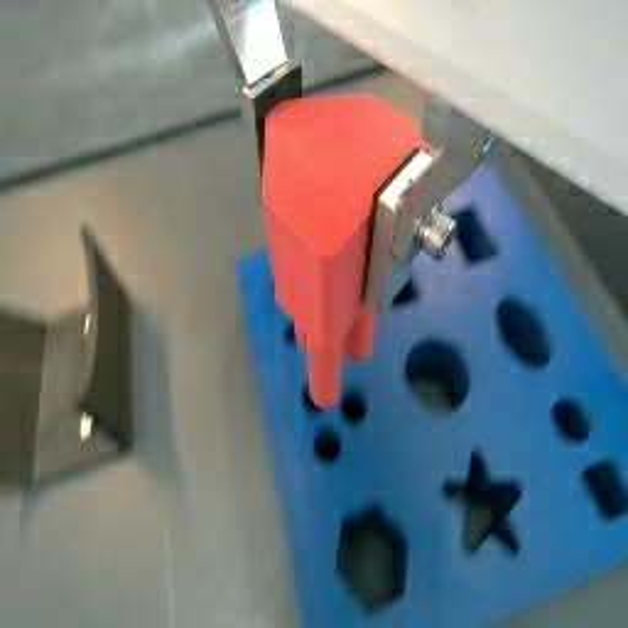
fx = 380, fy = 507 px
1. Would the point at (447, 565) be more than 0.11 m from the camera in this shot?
Yes.
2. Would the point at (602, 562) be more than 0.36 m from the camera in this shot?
No.
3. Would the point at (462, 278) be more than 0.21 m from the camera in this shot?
Yes.
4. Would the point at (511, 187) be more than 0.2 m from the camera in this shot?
Yes.
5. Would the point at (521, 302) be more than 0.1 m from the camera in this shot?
Yes.
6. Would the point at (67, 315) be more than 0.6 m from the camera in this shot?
No.
